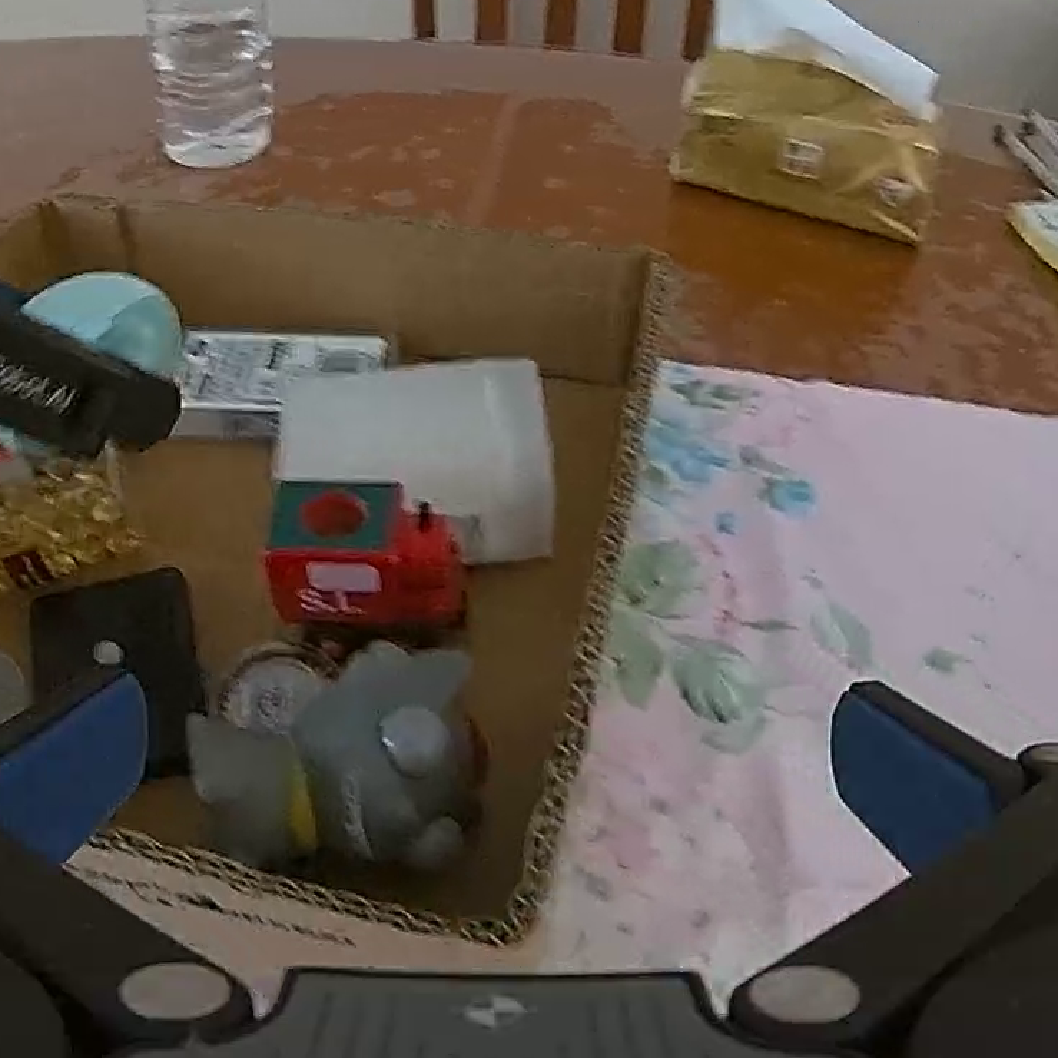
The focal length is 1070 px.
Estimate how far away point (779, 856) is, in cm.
27.8
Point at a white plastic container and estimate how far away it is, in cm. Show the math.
Pixel: (460, 433)
Edge pixels: (278, 476), (551, 457)
Size in the image = √((551 - 278)² + (476 - 457)²) = 274 px
True size ≈ 8.1 cm
Distance from the camera = focal length × true size / size in the image = 1070 × 8.1 / 274 = 31.6 cm
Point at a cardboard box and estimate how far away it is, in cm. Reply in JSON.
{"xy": [437, 291], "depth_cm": 39.1}
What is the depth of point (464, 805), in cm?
24.6
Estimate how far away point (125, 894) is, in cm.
21.6
